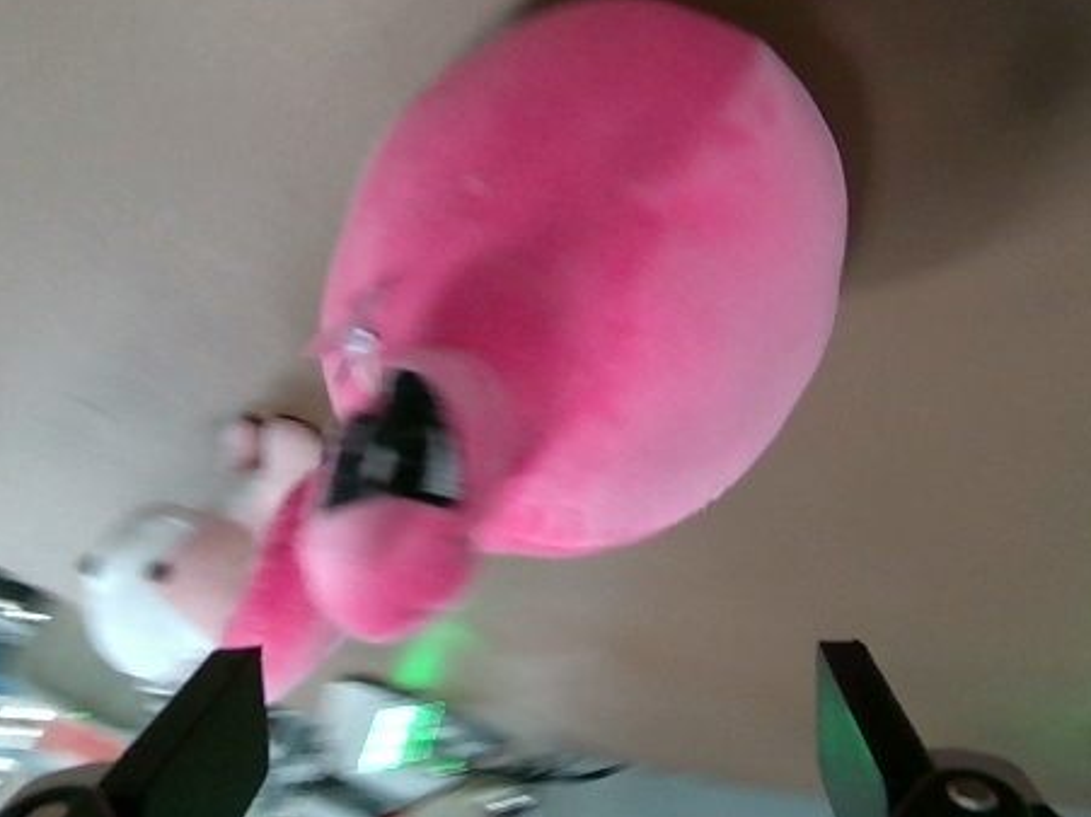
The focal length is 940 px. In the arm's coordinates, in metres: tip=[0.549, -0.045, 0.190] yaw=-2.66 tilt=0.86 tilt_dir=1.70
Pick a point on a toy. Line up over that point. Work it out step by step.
Toy: at (589, 279)
Going straight down, the gripper lands at: (719, 234)
Gap right in the picture ≈ -0.024 m
Gap up in the picture ≈ 0.000 m
Picture right, in the arm's axes = (cos(yaw), sin(yaw)) = (cos(-2.66), sin(-2.66)) = (-0.886, -0.463)
Picture up, in the arm's axes = (-sin(yaw), cos(yaw)) = (0.463, -0.886)
Move = gap right × picture right + gap up × picture up = -0.024 × (-0.886, -0.463) + 0.000 × (0.463, -0.886) = (0.021, 0.011) m
Goal = tip + move = (0.549, -0.045) + (0.021, 0.011) = (0.570, -0.034) m
Length of the move = √(0.021² + 0.011²) = 0.024 m
Lined up before moving (within 0.02 m)? 0.024 ≥ 0.02, so no
